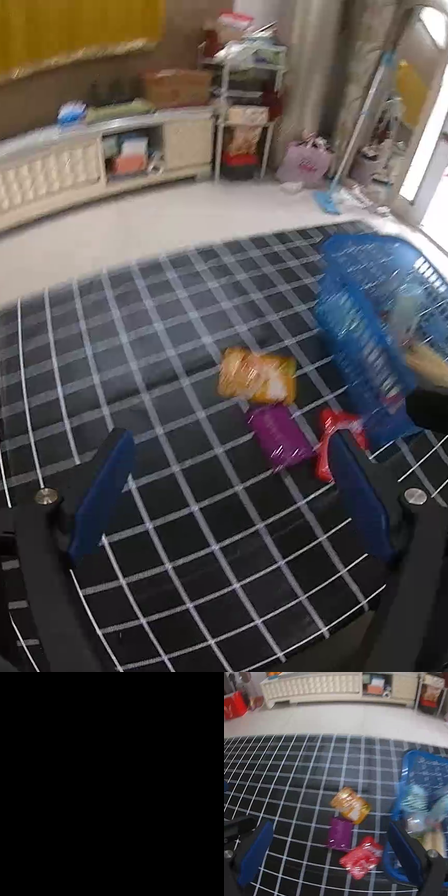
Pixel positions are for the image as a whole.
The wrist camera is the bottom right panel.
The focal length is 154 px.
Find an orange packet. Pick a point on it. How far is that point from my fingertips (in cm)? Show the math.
Where the fingertips would meet: pixel (331, 821), depth ≈ 12.9 cm
Orange packet: pixel (350, 806), depth ≈ 37.3 cm
Ahead = object depth − fingertip depth = 37.3 − 12.9 = 24.4 cm
Right of the fingertips ≈ 5.0 cm
Down from the fingertips ≈ 3.0 cm
Straight-line distance = √(ahead² + right² + down²) = √(24.4² + 5.0² + 3.0²) = 25.1 cm
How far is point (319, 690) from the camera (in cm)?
146.9
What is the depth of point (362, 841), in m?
0.321
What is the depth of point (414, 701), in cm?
134.0
